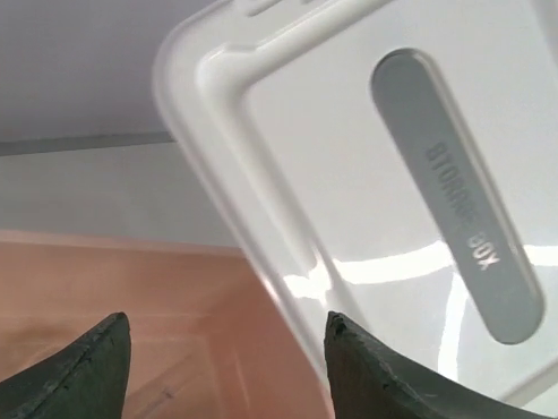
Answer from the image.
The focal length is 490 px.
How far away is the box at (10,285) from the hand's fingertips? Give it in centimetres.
29.5 cm.
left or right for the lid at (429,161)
Right.
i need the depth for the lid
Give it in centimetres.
24.2 cm.
